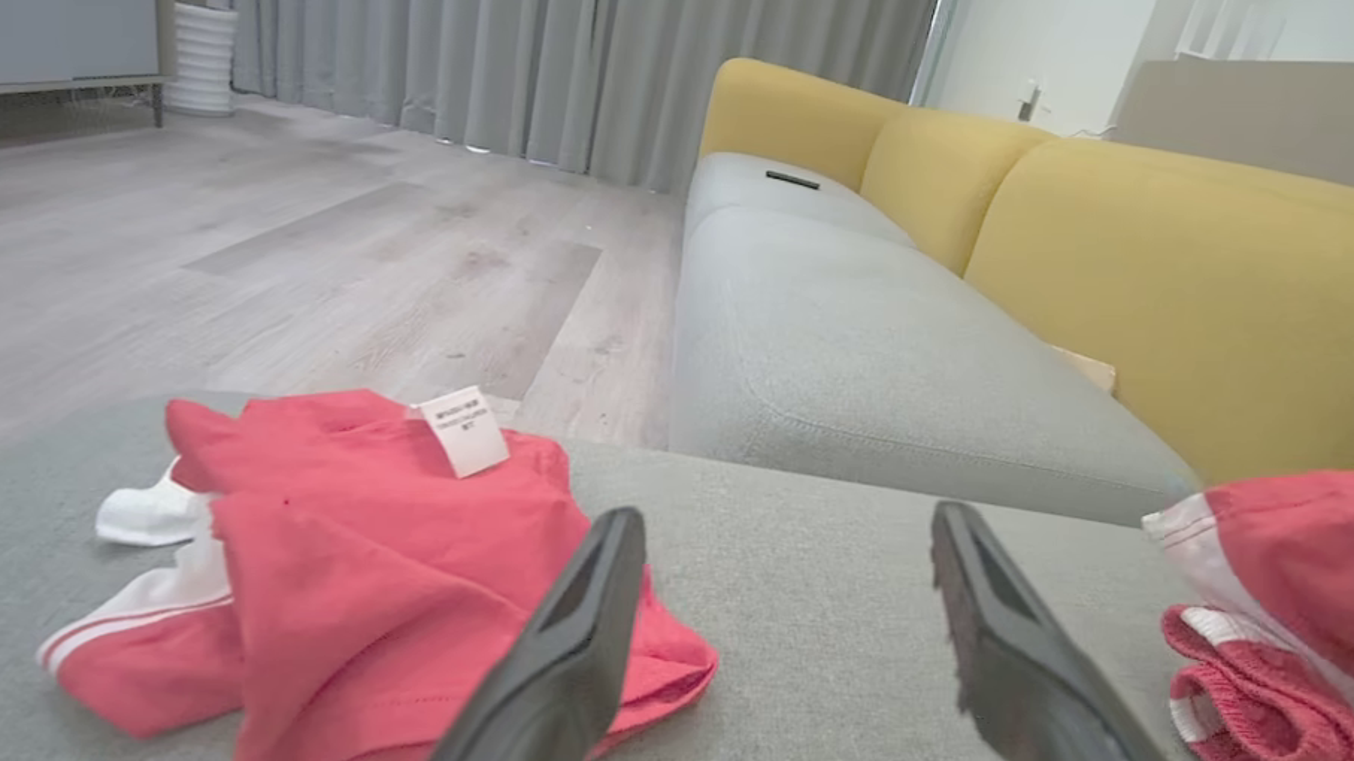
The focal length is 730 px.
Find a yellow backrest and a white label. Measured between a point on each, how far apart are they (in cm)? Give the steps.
Yellow backrest: pixel (1336, 326), depth ≈ 74.5 cm
White label: pixel (460, 415), depth ≈ 29.7 cm
Gap in the image plane ≈ 71.9 cm
Depth gap = 74.5 - 29.7 = 44.8 cm
Total distance = √(gap in the image plane² + depth gap²) = √(71.9² + 44.8²) = 84.7 cm
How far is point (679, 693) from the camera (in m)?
0.259
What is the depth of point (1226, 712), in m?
0.285
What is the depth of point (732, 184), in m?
1.856
